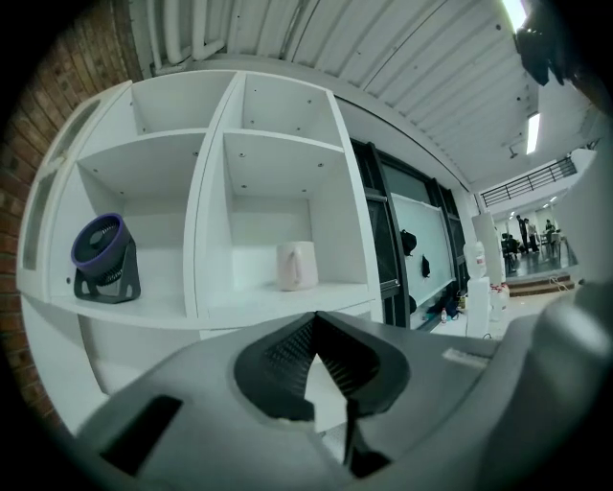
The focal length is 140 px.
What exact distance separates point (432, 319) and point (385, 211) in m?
1.599

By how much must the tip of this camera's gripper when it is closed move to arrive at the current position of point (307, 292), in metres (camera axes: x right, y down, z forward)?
(-0.011, 0.032, 0.139)

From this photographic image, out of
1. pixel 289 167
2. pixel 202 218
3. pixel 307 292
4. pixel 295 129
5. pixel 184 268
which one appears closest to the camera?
pixel 184 268

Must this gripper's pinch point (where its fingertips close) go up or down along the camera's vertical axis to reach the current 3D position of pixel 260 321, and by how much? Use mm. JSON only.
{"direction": "down", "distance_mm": 53}

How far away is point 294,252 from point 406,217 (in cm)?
171.0

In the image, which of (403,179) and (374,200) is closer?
(374,200)

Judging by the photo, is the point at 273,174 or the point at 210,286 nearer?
the point at 210,286

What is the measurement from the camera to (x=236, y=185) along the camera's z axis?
1.212 feet

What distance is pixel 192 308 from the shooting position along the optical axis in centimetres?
14.8

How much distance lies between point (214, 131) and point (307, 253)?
0.293 meters

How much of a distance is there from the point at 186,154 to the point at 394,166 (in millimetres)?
2203

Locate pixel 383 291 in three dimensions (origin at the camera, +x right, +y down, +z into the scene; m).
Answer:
(0.583, 0.372, 1.042)

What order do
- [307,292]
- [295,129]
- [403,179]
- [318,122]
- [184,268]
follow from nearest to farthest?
[184,268] → [307,292] → [318,122] → [295,129] → [403,179]

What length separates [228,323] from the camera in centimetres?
16.2

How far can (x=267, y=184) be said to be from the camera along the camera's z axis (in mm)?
394

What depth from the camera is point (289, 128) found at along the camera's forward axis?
0.491 m

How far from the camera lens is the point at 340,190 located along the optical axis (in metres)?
0.316

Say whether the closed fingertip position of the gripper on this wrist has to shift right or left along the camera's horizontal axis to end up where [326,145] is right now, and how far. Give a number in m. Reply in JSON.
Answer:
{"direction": "right", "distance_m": 0.028}

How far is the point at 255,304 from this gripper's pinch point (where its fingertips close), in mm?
113

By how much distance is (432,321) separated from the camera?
139.8 cm

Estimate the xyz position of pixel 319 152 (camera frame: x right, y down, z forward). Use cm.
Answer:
(2.2, -20.3, 29.2)

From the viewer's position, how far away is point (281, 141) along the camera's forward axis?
9.85 inches

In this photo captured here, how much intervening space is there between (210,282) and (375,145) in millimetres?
1988

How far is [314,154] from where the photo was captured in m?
0.296

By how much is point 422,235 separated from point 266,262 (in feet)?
6.430

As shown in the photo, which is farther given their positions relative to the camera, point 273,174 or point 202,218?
point 273,174

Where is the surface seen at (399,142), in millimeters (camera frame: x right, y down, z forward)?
(1104, -1246, 1388)
